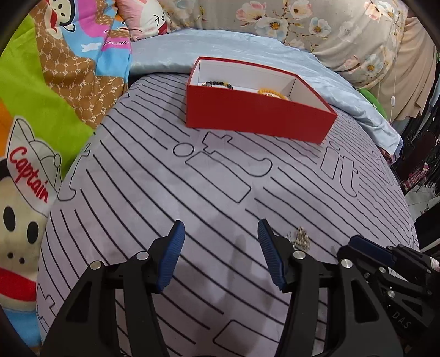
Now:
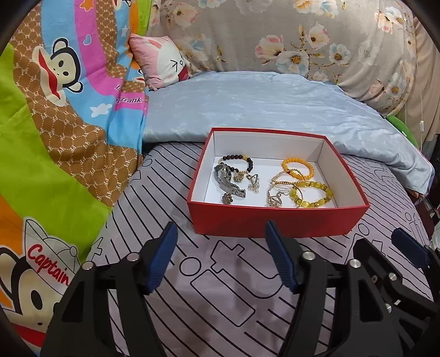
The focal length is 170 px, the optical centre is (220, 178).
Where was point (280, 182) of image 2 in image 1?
hidden
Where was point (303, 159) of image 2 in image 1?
[277, 91]
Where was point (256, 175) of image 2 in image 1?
hidden
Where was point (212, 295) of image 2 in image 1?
[208, 173]
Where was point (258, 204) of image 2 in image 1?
hidden
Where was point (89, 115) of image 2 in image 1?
[80, 50]
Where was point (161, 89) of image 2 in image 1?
[142, 40]
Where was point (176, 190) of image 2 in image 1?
[166, 101]
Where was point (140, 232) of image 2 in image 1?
[132, 130]
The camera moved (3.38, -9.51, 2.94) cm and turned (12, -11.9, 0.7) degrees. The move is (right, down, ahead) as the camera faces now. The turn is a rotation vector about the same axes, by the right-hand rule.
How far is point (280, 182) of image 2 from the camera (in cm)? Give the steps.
In image 1: hidden, so can't triangulate
Depth by eye ≈ 26.9 cm
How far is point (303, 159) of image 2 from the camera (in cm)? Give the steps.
In image 1: (277, 91)
Lens distortion: too large to triangulate
Depth by eye ≈ 32.2 cm
